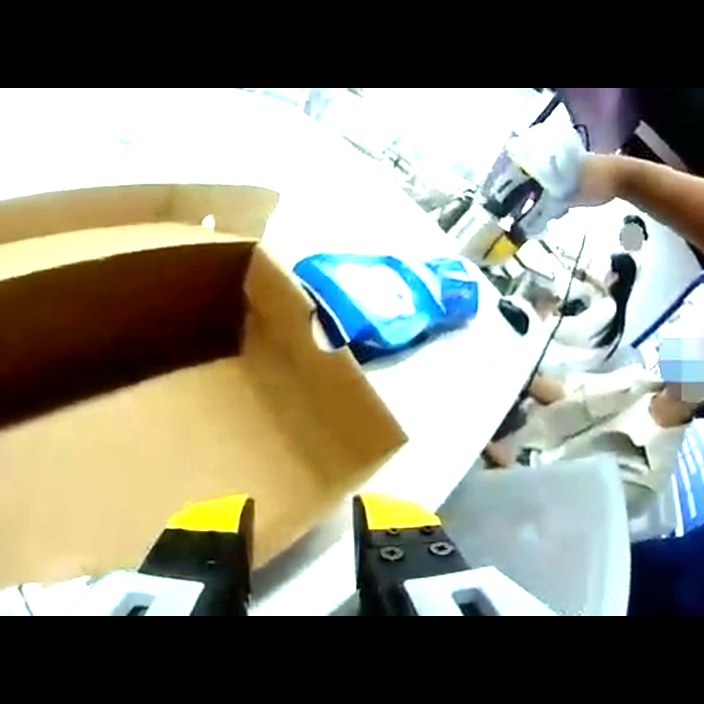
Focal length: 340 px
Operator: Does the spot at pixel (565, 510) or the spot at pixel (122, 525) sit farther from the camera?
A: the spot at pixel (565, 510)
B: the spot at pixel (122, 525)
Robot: A
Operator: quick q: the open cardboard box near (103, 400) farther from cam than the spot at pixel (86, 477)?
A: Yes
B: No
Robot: A
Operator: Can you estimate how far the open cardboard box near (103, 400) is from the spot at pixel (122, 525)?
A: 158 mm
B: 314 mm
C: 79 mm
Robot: C
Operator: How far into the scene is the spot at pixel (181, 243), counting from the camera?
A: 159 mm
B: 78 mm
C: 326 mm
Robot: A
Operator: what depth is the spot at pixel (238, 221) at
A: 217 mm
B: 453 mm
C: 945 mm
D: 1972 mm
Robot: A
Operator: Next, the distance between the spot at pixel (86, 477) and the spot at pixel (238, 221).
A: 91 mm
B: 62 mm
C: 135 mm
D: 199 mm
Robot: D
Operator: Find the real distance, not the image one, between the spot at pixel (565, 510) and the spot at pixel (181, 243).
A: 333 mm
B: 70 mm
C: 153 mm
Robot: A
